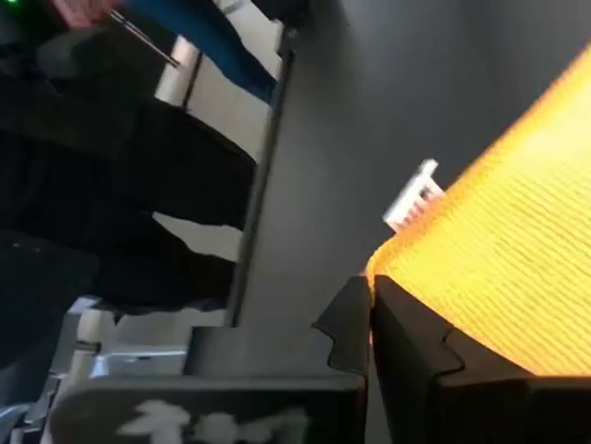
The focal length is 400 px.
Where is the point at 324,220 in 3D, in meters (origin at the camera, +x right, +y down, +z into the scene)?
(0.013, -0.001, 0.179)

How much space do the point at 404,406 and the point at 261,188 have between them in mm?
156

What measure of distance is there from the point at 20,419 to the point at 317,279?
4.552 ft

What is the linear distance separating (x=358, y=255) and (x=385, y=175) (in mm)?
36

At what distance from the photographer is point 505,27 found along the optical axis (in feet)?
0.498

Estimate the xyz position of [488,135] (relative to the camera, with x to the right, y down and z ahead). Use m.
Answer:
(0.072, -0.032, 0.142)

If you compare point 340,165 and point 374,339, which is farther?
point 340,165

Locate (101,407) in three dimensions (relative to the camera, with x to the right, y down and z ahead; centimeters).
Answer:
(-1.7, 1.6, 3.5)

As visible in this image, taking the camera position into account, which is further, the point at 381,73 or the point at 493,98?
the point at 381,73

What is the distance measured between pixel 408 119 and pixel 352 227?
0.172 feet

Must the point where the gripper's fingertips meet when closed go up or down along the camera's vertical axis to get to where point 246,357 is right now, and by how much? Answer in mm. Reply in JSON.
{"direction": "down", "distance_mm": 41}

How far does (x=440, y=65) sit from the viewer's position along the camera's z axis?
6.53 inches

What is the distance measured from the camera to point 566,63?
131mm

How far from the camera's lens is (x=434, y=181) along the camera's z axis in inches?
5.89

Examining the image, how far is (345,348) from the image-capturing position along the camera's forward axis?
6.4 cm

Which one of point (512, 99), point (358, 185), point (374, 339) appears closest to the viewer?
point (374, 339)

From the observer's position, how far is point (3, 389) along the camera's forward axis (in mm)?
1090

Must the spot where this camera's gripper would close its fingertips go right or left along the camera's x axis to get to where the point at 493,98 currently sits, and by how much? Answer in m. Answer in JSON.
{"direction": "right", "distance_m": 0.055}

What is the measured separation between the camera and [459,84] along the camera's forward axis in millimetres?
157

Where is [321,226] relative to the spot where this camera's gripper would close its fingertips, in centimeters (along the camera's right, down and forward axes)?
(-0.8, -1.7, 7.1)

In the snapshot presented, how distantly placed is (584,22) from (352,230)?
0.113 m

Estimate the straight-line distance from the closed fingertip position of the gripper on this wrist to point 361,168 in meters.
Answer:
0.080

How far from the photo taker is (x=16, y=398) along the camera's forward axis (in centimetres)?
107.9

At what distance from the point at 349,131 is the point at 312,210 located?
0.136 ft

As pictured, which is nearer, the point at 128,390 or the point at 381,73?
the point at 128,390

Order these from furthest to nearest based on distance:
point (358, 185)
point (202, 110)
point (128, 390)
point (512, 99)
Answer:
point (202, 110) → point (358, 185) → point (512, 99) → point (128, 390)

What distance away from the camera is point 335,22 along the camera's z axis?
222mm
